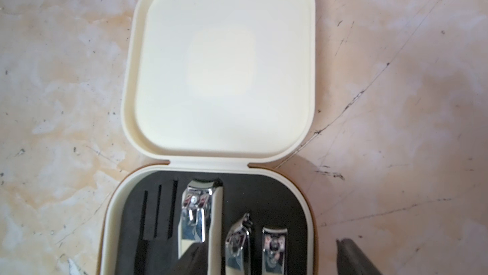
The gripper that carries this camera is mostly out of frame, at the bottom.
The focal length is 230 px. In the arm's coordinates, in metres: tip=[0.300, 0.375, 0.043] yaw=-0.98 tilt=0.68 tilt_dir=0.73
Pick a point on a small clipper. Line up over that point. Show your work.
Small clipper: at (274, 248)
Where the gripper would land: (271, 253)
Offset right in the image ~ 0.001 m
Offset up in the image ~ 0.002 m
Image right, in the arm's axes = (cos(yaw), sin(yaw)) = (cos(-0.98), sin(-0.98)) = (0.557, -0.830)
Image up, in the arm's axes = (-sin(yaw), cos(yaw)) = (0.830, 0.557)
Move = offset right * image right + offset up * image up = 0.001 * (0.557, -0.830) + 0.002 * (0.830, 0.557) = (0.002, 0.000) m
Goal = tip + move = (0.300, 0.375) + (0.002, 0.000) = (0.302, 0.375) m
Length of the move = sqrt(0.002**2 + 0.000**2) = 0.002 m
Already lined up (within 0.02 m)? 0.002 < 0.02, so yes
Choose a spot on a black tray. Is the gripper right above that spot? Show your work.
Black tray: at (275, 193)
Where the gripper would land: (271, 253)
Offset right in the image ~ 0.002 m
Offset up in the image ~ 0.026 m
Image right, in the arm's axes = (cos(yaw), sin(yaw)) = (cos(-0.98), sin(-0.98)) = (0.557, -0.830)
Image up, in the arm's axes = (-sin(yaw), cos(yaw)) = (0.830, 0.557)
Move = offset right * image right + offset up * image up = 0.002 * (0.557, -0.830) + 0.026 * (0.830, 0.557) = (0.023, 0.013) m
Goal = tip + move = (0.300, 0.375) + (0.023, 0.013) = (0.323, 0.388) m
Length of the move = sqrt(0.023**2 + 0.013**2) = 0.026 m
Lined up (within 0.02 m)? 0.026 >= 0.02, so no
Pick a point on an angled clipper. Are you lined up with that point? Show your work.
Angled clipper: at (237, 248)
Where the gripper would land: (271, 253)
Offset right in the image ~ -0.017 m
Offset up in the image ~ 0.002 m
Image right, in the arm's axes = (cos(yaw), sin(yaw)) = (cos(-0.98), sin(-0.98)) = (0.557, -0.830)
Image up, in the arm's axes = (-sin(yaw), cos(yaw)) = (0.830, 0.557)
Move = offset right * image right + offset up * image up = -0.017 * (0.557, -0.830) + 0.002 * (0.830, 0.557) = (-0.008, 0.015) m
Goal = tip + move = (0.300, 0.375) + (-0.008, 0.015) = (0.292, 0.390) m
Length of the move = sqrt((-0.008)**2 + 0.015**2) = 0.017 m
Lined up (within 0.02 m)? 0.017 < 0.02, so yes
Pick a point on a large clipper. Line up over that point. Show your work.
Large clipper: at (194, 214)
Where the gripper would land: (271, 253)
Offset right in the image ~ -0.037 m
Offset up in the image ~ 0.016 m
Image right, in the arm's axes = (cos(yaw), sin(yaw)) = (cos(-0.98), sin(-0.98)) = (0.557, -0.830)
Image up, in the arm's axes = (-sin(yaw), cos(yaw)) = (0.830, 0.557)
Move = offset right * image right + offset up * image up = -0.037 * (0.557, -0.830) + 0.016 * (0.830, 0.557) = (-0.007, 0.040) m
Goal = tip + move = (0.300, 0.375) + (-0.007, 0.040) = (0.293, 0.415) m
Length of the move = sqrt((-0.007)**2 + 0.040**2) = 0.041 m
Already lined up (within 0.02 m)? 0.041 >= 0.02, so no
